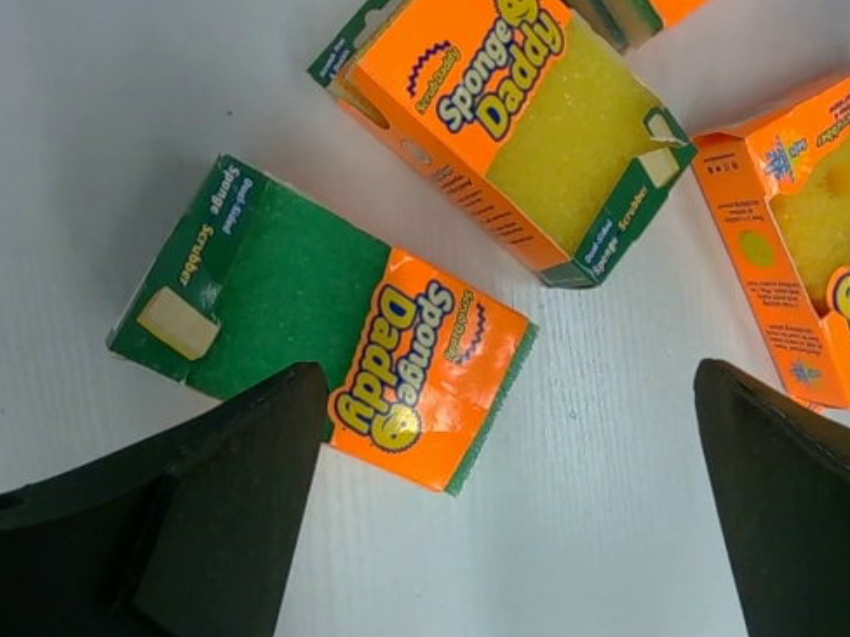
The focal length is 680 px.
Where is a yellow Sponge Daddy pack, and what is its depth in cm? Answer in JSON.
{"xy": [481, 80], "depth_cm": 23.2}
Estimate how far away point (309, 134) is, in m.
0.260
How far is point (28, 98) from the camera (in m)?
0.230
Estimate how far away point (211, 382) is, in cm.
20.9
